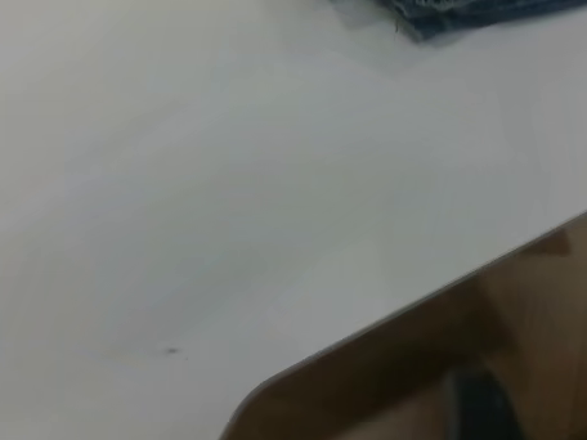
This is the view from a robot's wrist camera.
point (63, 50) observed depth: 457 mm
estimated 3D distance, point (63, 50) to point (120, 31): 33 mm
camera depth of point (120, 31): 460 mm
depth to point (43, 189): 424 mm
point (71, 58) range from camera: 455 mm
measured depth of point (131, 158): 431 mm
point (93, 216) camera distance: 419 mm
